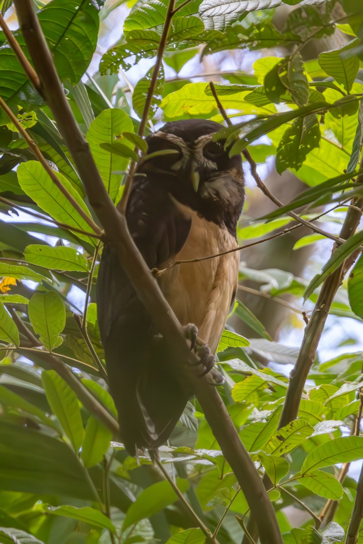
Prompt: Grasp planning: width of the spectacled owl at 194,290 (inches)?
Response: 7.8

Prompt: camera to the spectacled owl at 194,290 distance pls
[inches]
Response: 45.1

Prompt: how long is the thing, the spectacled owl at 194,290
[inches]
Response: 19.3

